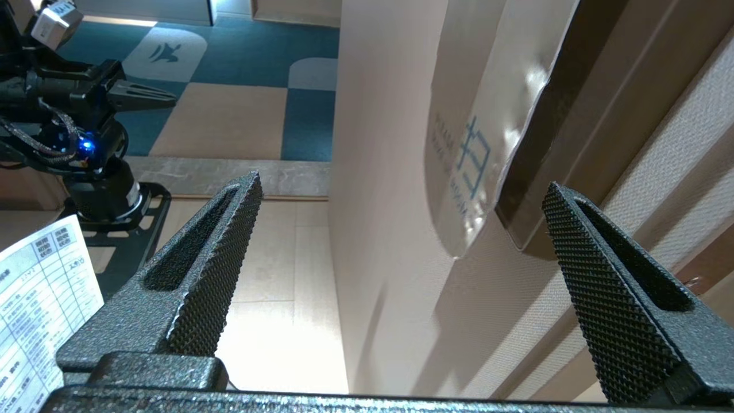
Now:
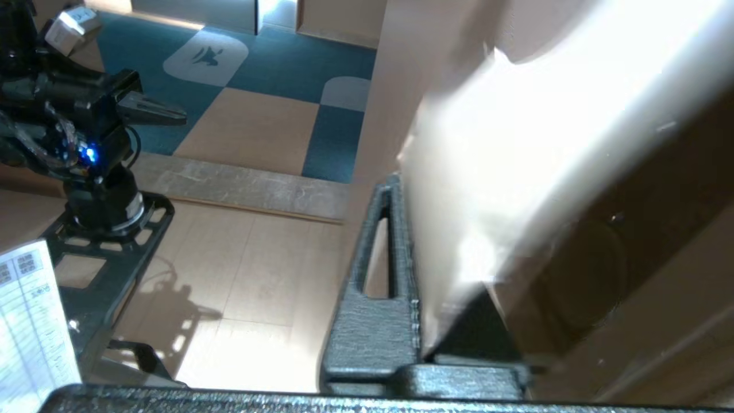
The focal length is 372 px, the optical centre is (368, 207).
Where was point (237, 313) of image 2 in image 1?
[239, 295]
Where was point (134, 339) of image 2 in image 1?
hidden
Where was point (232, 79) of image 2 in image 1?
[195, 73]
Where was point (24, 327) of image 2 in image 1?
[67, 297]
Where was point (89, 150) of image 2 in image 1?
[86, 142]
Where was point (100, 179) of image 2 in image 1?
[99, 169]
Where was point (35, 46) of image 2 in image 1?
[21, 44]
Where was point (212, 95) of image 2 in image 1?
[177, 91]
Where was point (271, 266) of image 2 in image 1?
[265, 249]
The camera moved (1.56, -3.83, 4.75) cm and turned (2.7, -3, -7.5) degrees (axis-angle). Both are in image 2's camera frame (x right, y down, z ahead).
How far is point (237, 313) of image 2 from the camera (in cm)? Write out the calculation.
Match in image 1: (239, 295)
Lens distortion: small
Corrected for the turn = (239, 295) rotated by (-2.7, 3, 7.5) degrees = (248, 296)
Parallax in y = 296 − 313 = -17 px
Pixels from centre = 296 − 207 = 89 px
Depth = (focal length × move down − pixels from centre × move ahead) ÷ parallax = (372 × (-3.83) − 89 × 4.75) ÷ (-17) = (-1424.76 − 422.75) ÷ (-17) = -1847.51 ÷ (-17) = 108.7 cm
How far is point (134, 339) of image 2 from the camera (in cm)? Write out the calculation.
Match in image 1: hidden, so can't triangulate
Estimated depth ≈ 98.3 cm
